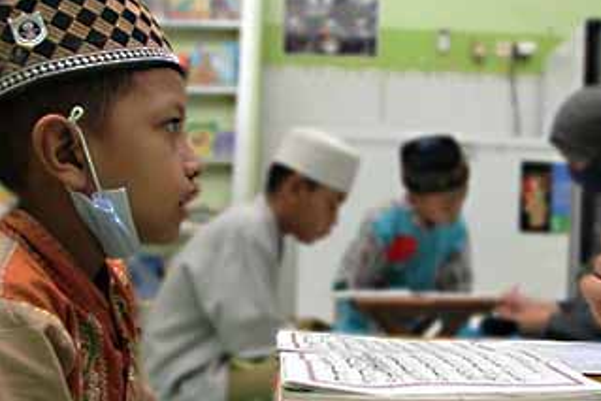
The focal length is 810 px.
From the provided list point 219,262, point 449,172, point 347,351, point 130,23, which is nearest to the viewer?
point 347,351

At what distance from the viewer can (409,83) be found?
4545mm

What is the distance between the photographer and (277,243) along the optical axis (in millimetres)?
2574

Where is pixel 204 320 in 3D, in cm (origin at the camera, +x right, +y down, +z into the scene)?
(-29, 38, 254)

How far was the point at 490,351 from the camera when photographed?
2.75 ft

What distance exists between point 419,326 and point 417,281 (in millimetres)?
507

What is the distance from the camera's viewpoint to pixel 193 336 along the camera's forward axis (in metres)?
2.52

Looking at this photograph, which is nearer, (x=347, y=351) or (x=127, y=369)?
(x=347, y=351)

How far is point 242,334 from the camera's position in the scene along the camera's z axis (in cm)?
244

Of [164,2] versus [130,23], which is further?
[164,2]

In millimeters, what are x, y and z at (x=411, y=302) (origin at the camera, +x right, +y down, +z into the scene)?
(358, 327, 2574)

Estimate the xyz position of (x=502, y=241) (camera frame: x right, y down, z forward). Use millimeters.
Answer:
(999, 205, 3951)

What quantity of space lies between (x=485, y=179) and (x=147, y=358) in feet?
7.01

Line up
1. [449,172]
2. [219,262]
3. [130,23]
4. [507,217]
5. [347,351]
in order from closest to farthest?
[347,351] → [130,23] → [219,262] → [449,172] → [507,217]

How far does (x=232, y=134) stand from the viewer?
14.4 feet

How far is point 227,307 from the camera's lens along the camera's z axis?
245 centimetres

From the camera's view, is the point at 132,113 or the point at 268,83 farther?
the point at 268,83

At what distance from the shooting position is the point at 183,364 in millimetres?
2473

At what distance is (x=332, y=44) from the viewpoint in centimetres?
461

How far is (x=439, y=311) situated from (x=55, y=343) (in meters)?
2.06

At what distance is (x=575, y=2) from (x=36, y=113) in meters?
3.31

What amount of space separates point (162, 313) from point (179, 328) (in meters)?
0.08

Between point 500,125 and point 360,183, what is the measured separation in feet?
3.16
